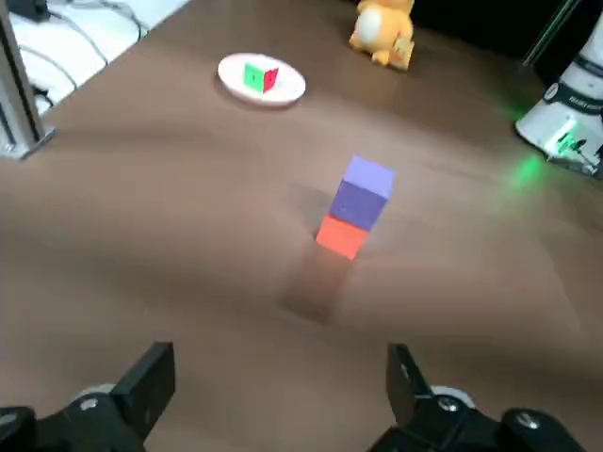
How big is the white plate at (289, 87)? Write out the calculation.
True size ≈ 18.2 cm
Edge pixels: (218, 67), (304, 91)
Size in pixels = √((304 - 218)² + (91 - 67)²) = 89 px
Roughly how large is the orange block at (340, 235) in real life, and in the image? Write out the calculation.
True size ≈ 5.9 cm
Edge pixels: (321, 227), (360, 245)
Size in pixels = √((360 - 321)² + (245 - 227)²) = 43 px
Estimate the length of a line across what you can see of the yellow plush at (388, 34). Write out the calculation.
True size ≈ 16.4 cm
Edge pixels: (352, 34), (412, 34)
Size in pixels = 412 - 352 = 60 px
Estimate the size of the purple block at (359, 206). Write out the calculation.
True size ≈ 5.7 cm
Edge pixels: (335, 196), (378, 215)
Size in pixels = √((378 - 335)² + (215 - 196)²) = 47 px
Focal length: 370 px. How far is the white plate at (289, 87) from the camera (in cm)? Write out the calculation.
Depth = focal length × true size / size in pixels = 370 × 18.2 / 89 = 75.7 cm
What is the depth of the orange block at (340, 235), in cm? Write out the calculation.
Depth = focal length × true size / size in pixels = 370 × 5.9 / 43 = 50.8 cm
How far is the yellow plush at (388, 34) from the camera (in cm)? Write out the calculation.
Depth = focal length × true size / size in pixels = 370 × 16.4 / 60 = 101.1 cm
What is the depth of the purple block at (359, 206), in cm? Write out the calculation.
Depth = focal length × true size / size in pixels = 370 × 5.7 / 47 = 44.9 cm
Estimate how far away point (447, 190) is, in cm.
69.8
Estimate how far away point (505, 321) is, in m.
0.51
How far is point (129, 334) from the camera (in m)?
0.37
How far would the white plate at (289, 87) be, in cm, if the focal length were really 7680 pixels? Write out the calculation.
Depth = focal length × true size / size in pixels = 7680 × 18.2 / 89 = 1570.5 cm
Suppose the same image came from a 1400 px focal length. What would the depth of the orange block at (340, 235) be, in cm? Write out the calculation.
Depth = focal length × true size / size in pixels = 1400 × 5.9 / 43 = 192.1 cm
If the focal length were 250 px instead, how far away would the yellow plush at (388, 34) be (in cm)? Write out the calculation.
Depth = focal length × true size / size in pixels = 250 × 16.4 / 60 = 68.3 cm
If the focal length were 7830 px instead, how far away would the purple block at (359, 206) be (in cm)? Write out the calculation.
Depth = focal length × true size / size in pixels = 7830 × 5.7 / 47 = 949.6 cm
